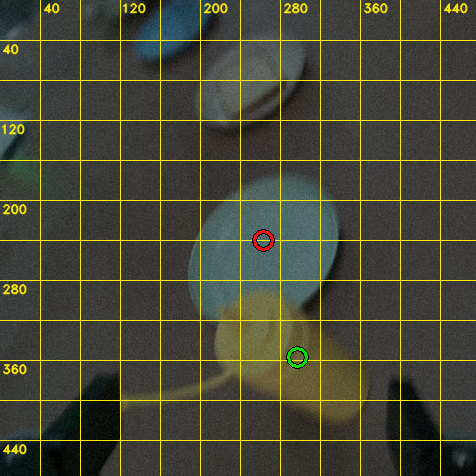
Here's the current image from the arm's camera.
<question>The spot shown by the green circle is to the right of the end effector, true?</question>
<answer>yes</answer>
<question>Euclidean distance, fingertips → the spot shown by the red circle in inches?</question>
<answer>I estimate 15.6 inches.</answer>
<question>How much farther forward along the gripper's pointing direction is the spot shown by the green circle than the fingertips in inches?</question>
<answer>Still 5.2 inches.</answer>
